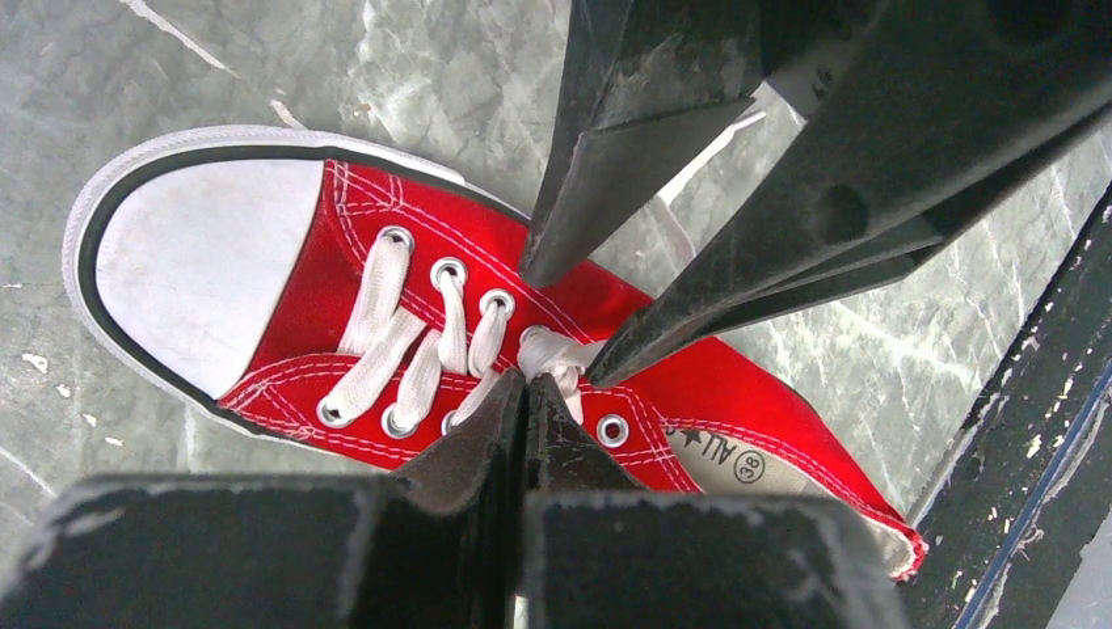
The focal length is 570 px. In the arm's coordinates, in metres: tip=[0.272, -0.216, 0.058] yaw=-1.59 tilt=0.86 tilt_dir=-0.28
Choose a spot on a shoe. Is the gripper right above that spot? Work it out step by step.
Shoe: pixel (291, 261)
Going straight down, the gripper lands at: (494, 356)
Error right in the image ~ -0.059 m
Error up in the image ~ 0.031 m
Image right, in the arm's axes = (cos(yaw), sin(yaw)) = (cos(-1.59), sin(-1.59)) = (-0.019, -1.000)
Image up, in the arm's axes = (-sin(yaw), cos(yaw)) = (1.000, -0.019)
Move = error right * image right + error up * image up = -0.059 * (-0.019, -1.000) + 0.031 * (1.000, -0.019) = (0.032, 0.058) m
New position = tip + move = (0.272, -0.216) + (0.032, 0.058) = (0.304, -0.158) m
Distance to move = sqrt(0.032**2 + 0.058**2) = 0.066 m
Lined up (within 0.02 m)? 0.066 >= 0.02, so no
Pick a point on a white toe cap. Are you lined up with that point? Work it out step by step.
White toe cap: pixel (202, 241)
Going straight down, the gripper lands at: (494, 356)
Error right in the image ~ -0.078 m
Error up in the image ~ 0.035 m
Image right, in the arm's axes = (cos(yaw), sin(yaw)) = (cos(-1.59), sin(-1.59)) = (-0.019, -1.000)
Image up, in the arm's axes = (-sin(yaw), cos(yaw)) = (1.000, -0.019)
Move = error right * image right + error up * image up = -0.078 * (-0.019, -1.000) + 0.035 * (1.000, -0.019) = (0.036, 0.077) m
New position = tip + move = (0.272, -0.216) + (0.036, 0.077) = (0.308, -0.139) m
Distance to move = sqrt(0.036**2 + 0.077**2) = 0.085 m
Lined up (within 0.02 m)? 0.085 >= 0.02, so no
